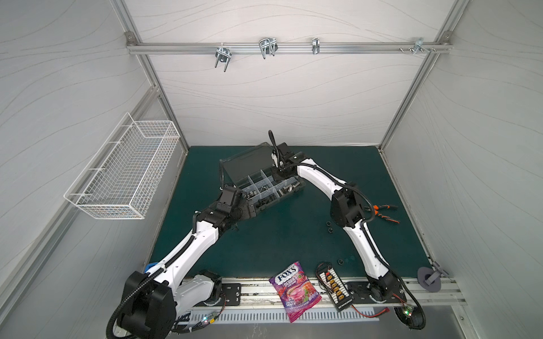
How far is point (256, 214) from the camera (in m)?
0.789
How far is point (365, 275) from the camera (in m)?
0.693
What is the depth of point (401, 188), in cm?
112.1
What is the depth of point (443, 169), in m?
0.833
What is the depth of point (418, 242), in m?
0.889
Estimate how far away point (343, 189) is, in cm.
64.6
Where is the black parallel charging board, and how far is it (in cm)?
(326, 275), 77.8 cm
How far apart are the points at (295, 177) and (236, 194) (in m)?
0.229
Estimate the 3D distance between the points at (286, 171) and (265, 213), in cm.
29.9
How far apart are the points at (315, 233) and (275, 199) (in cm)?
24.0
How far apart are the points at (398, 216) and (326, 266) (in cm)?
44.2
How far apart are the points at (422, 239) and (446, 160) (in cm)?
37.6
